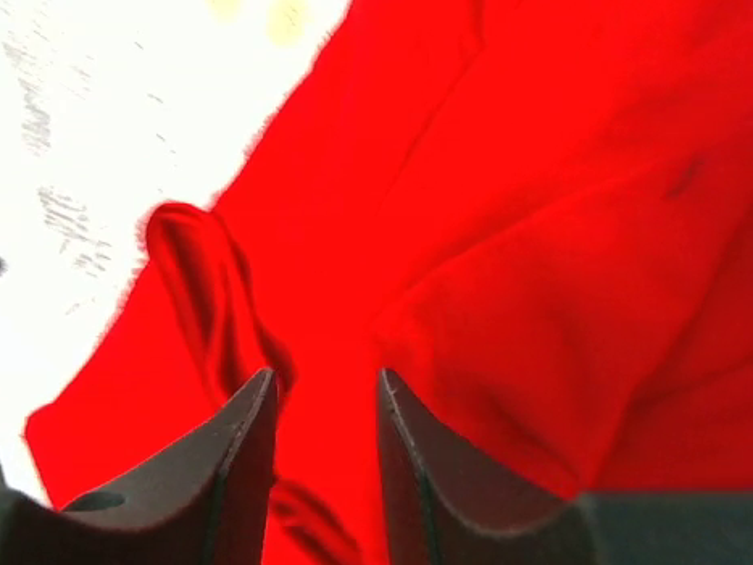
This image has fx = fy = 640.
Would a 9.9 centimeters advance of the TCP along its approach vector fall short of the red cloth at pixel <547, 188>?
no
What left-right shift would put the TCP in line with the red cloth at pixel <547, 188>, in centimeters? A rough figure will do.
Estimate: 6 centimeters to the right.
